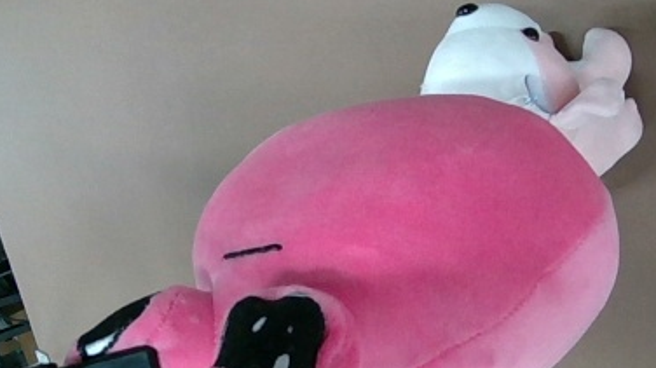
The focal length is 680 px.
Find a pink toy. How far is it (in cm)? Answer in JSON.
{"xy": [405, 257], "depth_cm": 22.1}
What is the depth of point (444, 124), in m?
0.244
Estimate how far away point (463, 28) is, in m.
0.422
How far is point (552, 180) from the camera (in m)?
0.240
